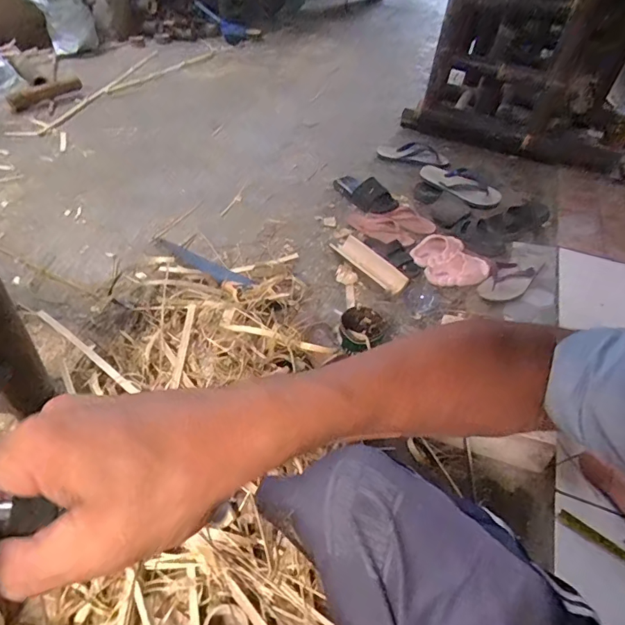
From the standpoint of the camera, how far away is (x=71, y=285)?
3.656 ft

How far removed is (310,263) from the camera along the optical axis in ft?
4.077

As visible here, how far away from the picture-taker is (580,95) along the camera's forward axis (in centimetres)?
168.1

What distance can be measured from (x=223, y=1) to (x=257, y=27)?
195 mm

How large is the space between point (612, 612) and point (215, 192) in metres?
1.367

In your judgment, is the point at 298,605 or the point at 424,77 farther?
the point at 424,77

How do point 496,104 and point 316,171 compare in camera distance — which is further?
point 496,104

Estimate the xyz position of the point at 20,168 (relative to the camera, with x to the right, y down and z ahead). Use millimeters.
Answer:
(-915, -452, 1424)

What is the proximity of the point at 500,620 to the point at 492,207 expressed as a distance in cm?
131.2

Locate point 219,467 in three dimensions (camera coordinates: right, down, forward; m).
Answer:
(-0.040, 0.067, 0.196)

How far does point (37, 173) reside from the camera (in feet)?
4.656

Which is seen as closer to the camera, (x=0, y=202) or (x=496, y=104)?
(x=0, y=202)

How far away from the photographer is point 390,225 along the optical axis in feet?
4.438

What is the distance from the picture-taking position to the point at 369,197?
1417mm

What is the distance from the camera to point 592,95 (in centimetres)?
163.5

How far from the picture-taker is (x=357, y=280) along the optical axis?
3.932ft

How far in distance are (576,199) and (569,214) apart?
9.0 cm

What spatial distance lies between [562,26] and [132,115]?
1398 millimetres

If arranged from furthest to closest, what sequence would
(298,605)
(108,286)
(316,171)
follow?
(316,171) > (108,286) > (298,605)

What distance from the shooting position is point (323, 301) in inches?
44.48

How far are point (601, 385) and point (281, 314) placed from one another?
843 mm

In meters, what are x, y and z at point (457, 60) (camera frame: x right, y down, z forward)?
(0.485, -0.845, 1.522)

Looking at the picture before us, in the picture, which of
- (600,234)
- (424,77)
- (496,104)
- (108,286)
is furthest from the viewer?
(424,77)
